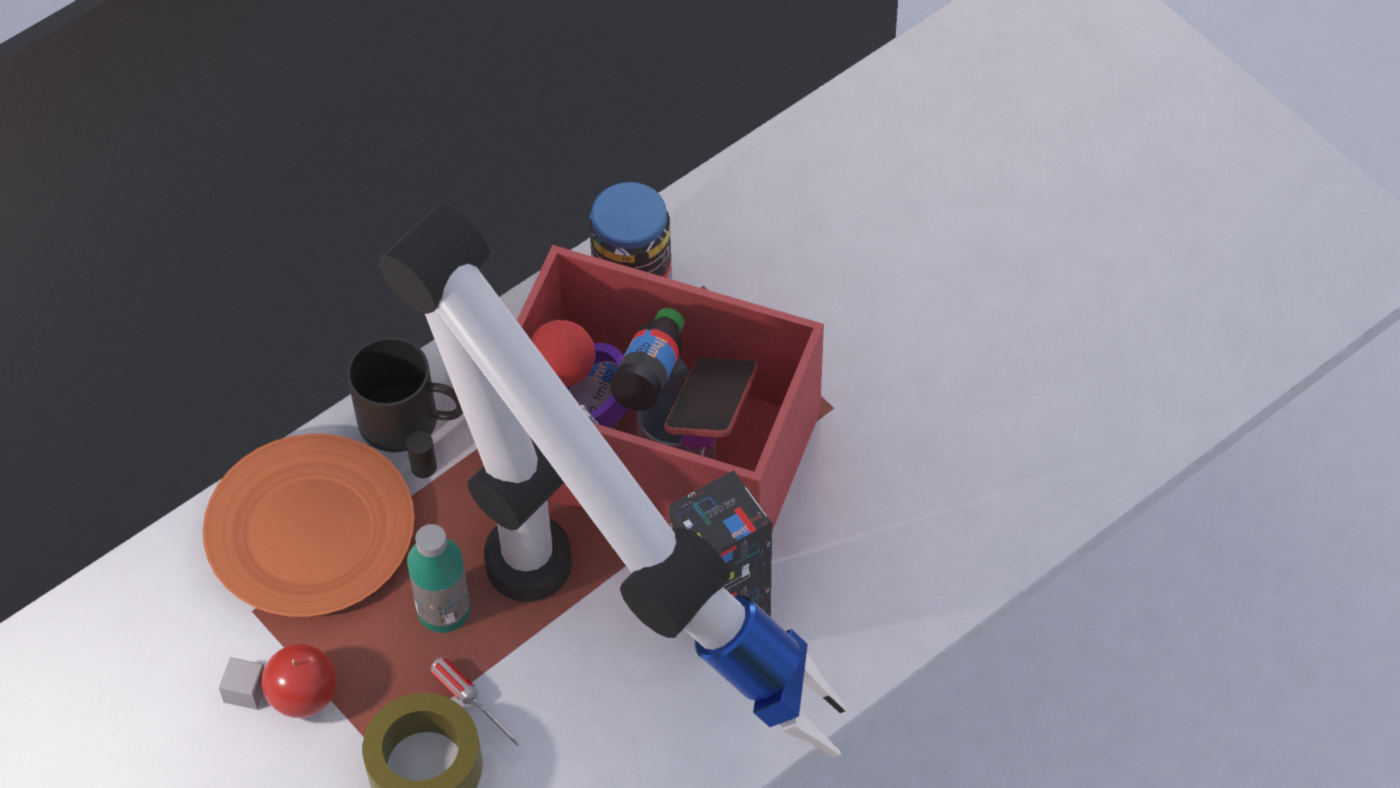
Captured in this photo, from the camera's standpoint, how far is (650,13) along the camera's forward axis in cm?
355.3

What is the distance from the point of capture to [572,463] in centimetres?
256.8

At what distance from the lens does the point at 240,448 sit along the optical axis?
3612mm

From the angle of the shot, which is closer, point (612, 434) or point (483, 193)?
point (612, 434)

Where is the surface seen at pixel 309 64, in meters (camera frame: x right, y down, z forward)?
(-0.433, -0.365, 3.169)

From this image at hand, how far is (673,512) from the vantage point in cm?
277.5

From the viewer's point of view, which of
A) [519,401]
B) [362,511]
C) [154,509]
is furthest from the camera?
[154,509]

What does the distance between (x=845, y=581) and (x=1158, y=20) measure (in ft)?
2.78

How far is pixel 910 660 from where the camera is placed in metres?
2.92

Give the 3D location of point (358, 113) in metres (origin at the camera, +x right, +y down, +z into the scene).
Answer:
(-0.393, -0.323, 3.292)

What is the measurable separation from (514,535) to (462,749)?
222 mm

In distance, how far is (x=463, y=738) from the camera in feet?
9.27

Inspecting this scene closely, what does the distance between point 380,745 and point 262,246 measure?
0.76 meters

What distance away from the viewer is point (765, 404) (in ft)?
10.12

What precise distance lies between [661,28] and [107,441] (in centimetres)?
85.6

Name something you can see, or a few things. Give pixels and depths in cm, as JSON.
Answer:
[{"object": "cube", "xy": [242, 683], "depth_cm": 287.4}, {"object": "plate", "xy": [308, 525], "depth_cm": 300.9}]

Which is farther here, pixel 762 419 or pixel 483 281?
pixel 762 419

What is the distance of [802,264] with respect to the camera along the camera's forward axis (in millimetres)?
3187
